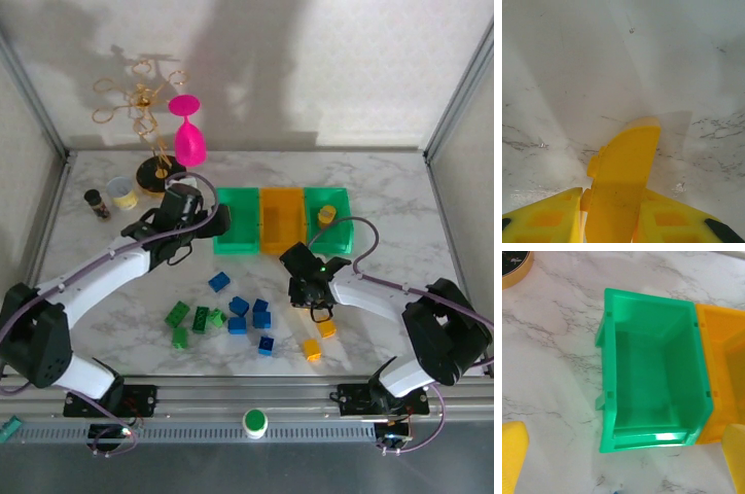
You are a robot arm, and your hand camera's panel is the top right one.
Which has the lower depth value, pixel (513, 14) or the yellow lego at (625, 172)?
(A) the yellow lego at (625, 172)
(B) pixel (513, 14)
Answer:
(A) the yellow lego at (625, 172)
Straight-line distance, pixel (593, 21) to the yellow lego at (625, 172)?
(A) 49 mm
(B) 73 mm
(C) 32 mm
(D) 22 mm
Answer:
(B) 73 mm
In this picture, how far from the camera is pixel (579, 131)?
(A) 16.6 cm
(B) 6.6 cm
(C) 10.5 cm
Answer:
(C) 10.5 cm
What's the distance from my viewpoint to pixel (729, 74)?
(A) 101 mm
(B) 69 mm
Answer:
(A) 101 mm
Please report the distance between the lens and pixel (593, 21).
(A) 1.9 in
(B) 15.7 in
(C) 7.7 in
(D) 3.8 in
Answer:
(D) 3.8 in
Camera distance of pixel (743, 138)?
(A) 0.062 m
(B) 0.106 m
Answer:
(B) 0.106 m
